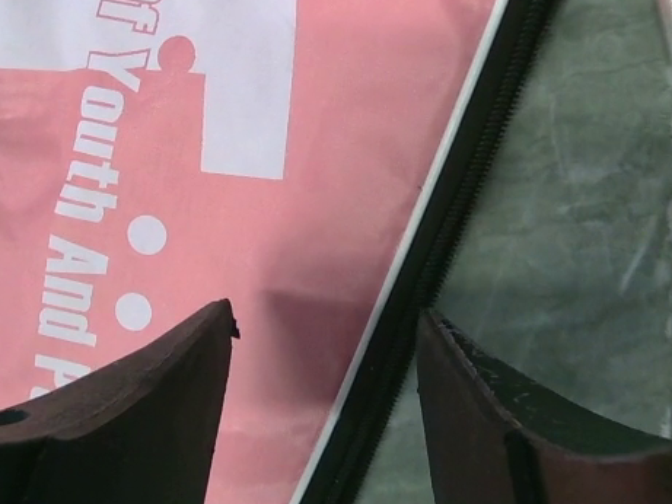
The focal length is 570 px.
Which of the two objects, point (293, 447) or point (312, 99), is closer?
point (312, 99)

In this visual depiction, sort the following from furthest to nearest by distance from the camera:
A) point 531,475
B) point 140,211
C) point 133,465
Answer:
point 140,211
point 133,465
point 531,475

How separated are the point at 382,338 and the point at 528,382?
0.258 feet

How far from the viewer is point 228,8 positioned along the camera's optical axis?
0.522 ft

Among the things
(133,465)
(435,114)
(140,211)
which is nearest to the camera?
(133,465)

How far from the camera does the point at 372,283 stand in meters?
0.163

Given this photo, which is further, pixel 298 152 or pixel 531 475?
pixel 298 152

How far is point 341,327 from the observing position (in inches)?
6.60

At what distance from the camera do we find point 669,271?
16.1 cm

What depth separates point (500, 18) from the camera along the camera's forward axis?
0.140 meters

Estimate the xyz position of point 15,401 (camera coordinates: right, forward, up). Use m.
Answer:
(-0.104, 0.185, -0.048)

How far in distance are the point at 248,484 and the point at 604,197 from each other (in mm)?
142

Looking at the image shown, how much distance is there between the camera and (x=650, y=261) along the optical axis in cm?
16.2

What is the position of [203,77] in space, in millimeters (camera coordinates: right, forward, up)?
(-38, 163, 50)

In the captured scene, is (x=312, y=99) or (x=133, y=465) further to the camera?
(x=312, y=99)

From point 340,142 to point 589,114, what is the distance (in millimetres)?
71

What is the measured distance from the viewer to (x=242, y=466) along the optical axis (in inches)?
7.29

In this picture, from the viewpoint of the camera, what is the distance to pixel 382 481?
0.625 feet

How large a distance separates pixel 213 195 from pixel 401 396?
0.087 meters

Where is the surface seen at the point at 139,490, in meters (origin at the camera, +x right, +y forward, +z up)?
(-0.029, 0.085, -0.035)

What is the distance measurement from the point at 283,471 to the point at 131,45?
0.139m

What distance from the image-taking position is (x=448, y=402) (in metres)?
0.104

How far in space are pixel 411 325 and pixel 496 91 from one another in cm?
7.2
